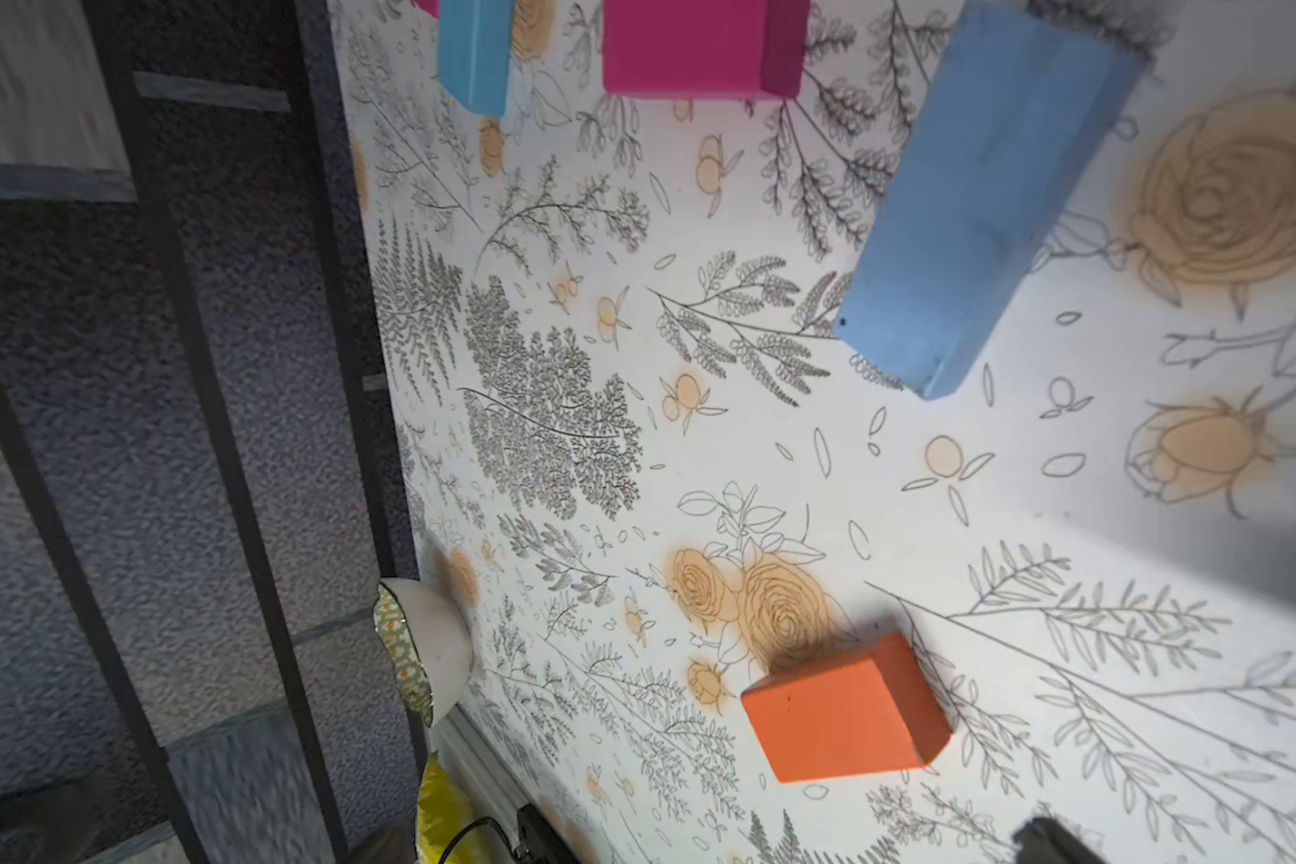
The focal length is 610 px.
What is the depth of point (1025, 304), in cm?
12.5
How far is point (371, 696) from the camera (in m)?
0.565
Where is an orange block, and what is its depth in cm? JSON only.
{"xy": [848, 713], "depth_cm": 16.8}
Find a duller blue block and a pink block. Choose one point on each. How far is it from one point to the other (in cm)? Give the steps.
Duller blue block: pixel (1030, 88), depth ≈ 10.3 cm
Pink block: pixel (703, 20), depth ≈ 14.5 cm
Gap across the image ≈ 7.0 cm
Depth gap = 14.5 − 10.3 = 4.2 cm
Straight-line distance = √(gap across the image² + depth gap²) = √(7.0² + 4.2²) = 8.2 cm
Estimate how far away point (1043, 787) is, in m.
0.149
